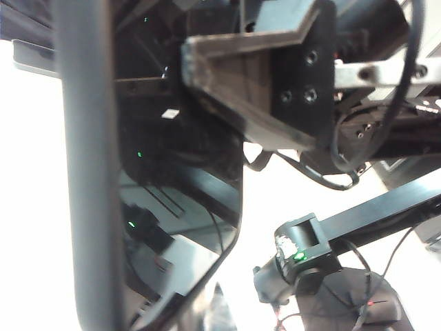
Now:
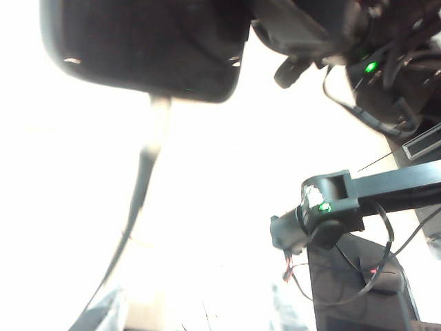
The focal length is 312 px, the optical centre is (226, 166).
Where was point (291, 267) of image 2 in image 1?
[281, 320]
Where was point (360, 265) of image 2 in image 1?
[351, 301]
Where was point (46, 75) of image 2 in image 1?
[5, 174]
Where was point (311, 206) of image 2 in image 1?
[286, 257]
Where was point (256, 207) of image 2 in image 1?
[236, 262]
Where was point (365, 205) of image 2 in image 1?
[337, 245]
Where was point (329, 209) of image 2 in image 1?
[304, 259]
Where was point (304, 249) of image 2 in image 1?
[292, 296]
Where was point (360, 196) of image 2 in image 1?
[330, 239]
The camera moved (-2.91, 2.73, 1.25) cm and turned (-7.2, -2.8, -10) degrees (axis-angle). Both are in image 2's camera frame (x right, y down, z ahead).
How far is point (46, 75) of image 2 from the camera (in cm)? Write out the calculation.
Same point in image 1: (5, 174)
Lens distortion: small
With the camera's turn undone = (5, 174) rotated by (7.2, 2.8, 10) degrees = (30, 99)
Shift in y = 99 − 75 = 24 px
Pixels from centre = 99 − 166 = -67 px
Depth = (focal length × move down − pixels from centre × move ahead) / shift = (312 × 2.73 − (-67) × 1.25) / 24 = (851.76 − (-83.75)) / 24 = 935.51 / 24 = 39.0 cm
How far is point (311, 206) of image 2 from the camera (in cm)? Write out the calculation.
Same point in image 1: (286, 257)
Lens distortion: small
With the camera's turn undone = (286, 257) rotated by (7.2, 2.8, 10) degrees = (287, 227)
Shift in x = 287 − 311 = -24 px
Pixels from centre = 287 − 226 = 61 px
Depth = (focal length × move right − pixels from centre × move ahead) / shift = (312 × (-2.91) − 61 × 1.25) / (-24) = (-907.92 − 76.25) / (-24) = -984.17 / (-24) = 41.0 cm
